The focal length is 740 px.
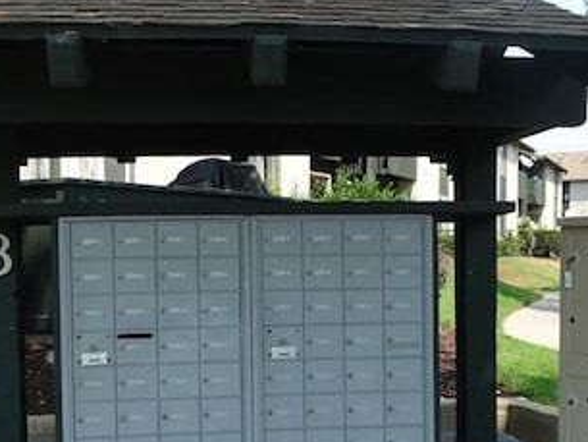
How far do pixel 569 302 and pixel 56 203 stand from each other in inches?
109

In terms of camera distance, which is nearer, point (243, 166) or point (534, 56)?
point (534, 56)

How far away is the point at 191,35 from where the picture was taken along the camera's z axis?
3246mm

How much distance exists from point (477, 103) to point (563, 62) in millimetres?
459

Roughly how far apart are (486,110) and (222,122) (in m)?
1.38

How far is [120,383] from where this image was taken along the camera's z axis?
3761 millimetres

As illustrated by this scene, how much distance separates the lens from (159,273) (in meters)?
3.84

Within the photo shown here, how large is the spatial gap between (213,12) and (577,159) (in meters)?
65.7

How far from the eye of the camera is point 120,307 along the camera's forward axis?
3.80m

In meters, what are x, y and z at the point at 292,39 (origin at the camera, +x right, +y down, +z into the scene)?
(-0.01, -0.80, 3.34)

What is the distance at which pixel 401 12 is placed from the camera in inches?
146

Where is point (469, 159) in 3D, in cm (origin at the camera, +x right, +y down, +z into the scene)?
(98, -34, 418)

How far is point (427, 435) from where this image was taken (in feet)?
12.8

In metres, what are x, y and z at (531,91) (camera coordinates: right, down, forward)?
(1.25, -0.67, 3.96)

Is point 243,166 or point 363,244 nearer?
point 363,244

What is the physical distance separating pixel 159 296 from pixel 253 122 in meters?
1.03

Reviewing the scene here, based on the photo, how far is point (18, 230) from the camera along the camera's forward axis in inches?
154

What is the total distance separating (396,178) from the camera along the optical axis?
25.3 metres

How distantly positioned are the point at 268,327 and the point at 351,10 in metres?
1.66

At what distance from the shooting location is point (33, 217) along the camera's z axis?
3.73 metres
